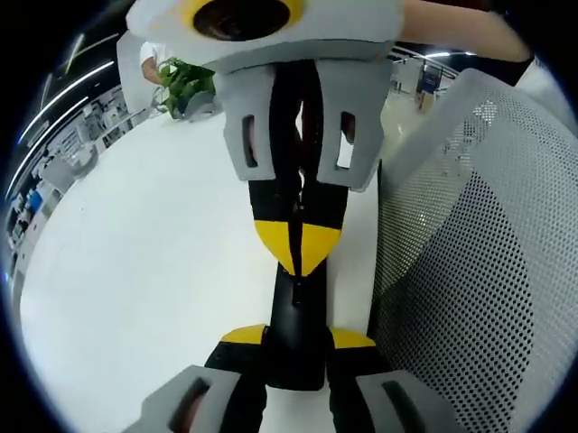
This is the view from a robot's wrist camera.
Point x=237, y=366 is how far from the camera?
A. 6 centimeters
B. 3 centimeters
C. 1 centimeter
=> A
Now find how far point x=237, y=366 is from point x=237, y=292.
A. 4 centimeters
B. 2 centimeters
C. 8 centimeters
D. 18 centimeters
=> C
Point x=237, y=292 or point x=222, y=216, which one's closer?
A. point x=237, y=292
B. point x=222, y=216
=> A
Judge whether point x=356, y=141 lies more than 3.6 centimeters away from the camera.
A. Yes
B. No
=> A
